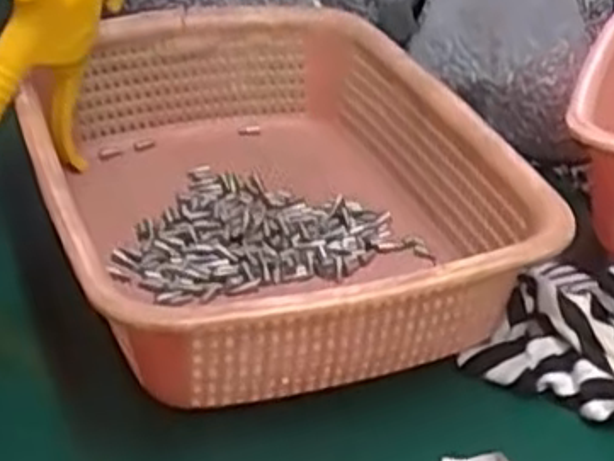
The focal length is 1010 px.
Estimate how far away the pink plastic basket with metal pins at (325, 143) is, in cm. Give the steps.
Edges: (44, 206), (571, 209)
Real size ≈ 27.2 cm
Size in pixels = sqrt((571 - 44)^2 + (209 - 206)^2) = 527 px
Distance from the camera = focal length * real size / size in pixels = 1010 * 27.2 / 527 = 52.1 cm
